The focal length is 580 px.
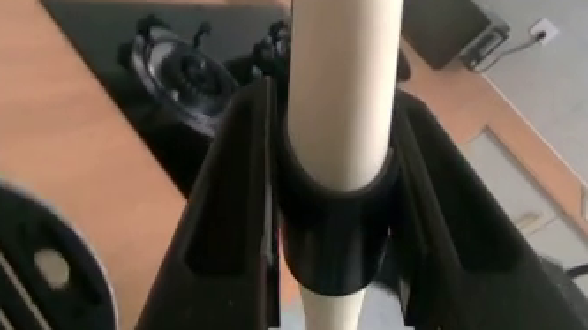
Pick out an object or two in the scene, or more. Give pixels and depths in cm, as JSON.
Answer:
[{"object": "black hob", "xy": [179, 69], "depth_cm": 85.5}]

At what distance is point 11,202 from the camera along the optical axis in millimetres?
282

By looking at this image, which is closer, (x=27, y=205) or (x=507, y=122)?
(x=27, y=205)

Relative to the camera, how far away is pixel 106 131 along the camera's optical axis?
68.5cm

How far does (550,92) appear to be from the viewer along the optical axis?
1.89 m

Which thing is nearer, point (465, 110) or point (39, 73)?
point (39, 73)

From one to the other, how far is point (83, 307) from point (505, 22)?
1.88 meters

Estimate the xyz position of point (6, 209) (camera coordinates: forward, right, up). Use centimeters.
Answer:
(27.7, -14.0, -2.1)

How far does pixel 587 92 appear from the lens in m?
1.84

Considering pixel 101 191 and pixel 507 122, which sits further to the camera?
pixel 507 122

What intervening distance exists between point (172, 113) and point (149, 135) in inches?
2.94

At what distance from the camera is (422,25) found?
5.727 feet

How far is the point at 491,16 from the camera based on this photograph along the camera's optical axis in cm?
167.5

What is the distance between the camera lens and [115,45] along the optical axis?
0.81 metres

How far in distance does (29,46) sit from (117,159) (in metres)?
0.18

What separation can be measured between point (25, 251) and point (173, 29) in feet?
2.34

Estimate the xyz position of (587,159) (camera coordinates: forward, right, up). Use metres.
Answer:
(1.882, 0.956, 0.019)

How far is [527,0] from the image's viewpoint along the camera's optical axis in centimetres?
185.3
